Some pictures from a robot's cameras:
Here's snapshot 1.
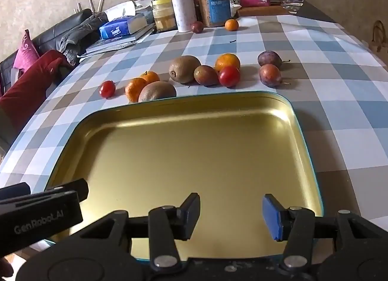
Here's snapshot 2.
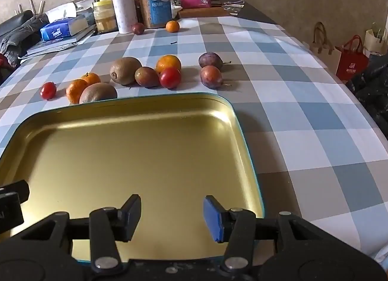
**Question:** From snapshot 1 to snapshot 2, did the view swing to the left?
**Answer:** No

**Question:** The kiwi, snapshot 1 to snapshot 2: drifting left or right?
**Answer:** Left

